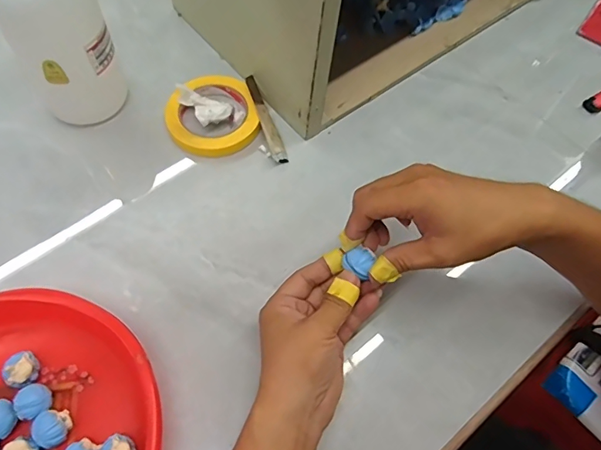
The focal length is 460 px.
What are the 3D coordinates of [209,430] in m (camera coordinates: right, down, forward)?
(-0.077, 0.174, 0.384)

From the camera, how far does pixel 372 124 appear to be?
0.547 metres

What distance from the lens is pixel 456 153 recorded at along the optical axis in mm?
540

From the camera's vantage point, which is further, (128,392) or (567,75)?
(567,75)

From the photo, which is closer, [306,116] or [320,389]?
[320,389]

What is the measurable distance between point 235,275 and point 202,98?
0.216m

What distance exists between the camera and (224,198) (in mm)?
491

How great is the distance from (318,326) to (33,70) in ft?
1.218

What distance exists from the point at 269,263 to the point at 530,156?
328 millimetres

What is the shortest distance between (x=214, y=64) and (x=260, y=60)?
0.283 feet

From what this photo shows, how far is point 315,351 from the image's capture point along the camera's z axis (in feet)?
1.112

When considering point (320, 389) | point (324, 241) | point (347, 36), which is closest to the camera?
point (320, 389)

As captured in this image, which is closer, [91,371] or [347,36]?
[91,371]

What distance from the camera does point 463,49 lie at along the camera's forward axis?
1.959 feet

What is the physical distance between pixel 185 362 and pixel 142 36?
424 millimetres

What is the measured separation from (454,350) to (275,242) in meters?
0.199

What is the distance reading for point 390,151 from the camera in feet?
1.744

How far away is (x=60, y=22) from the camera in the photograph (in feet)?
1.396

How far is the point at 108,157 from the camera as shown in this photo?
498mm

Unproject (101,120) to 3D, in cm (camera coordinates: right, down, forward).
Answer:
(-22.9, -12.0, 51.6)

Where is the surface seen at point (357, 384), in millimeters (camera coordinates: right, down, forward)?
(50, 140, 404)

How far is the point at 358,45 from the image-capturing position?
58.4 centimetres

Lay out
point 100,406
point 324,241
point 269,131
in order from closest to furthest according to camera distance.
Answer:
point 100,406 → point 324,241 → point 269,131
